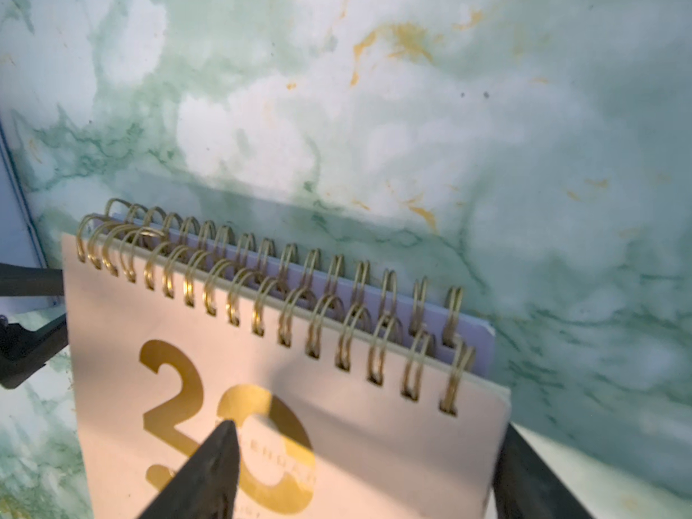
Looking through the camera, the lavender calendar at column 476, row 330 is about 10.1 cm away.
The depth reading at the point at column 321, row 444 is 9.8 cm.
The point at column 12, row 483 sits 27.7 cm from the camera.
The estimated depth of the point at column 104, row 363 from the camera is 13.5 cm.
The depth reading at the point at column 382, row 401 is 8.7 cm.
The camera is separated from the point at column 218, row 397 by 11.1 cm.
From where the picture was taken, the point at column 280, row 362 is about 9.8 cm away.
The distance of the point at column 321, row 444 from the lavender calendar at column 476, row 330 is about 4.8 cm.
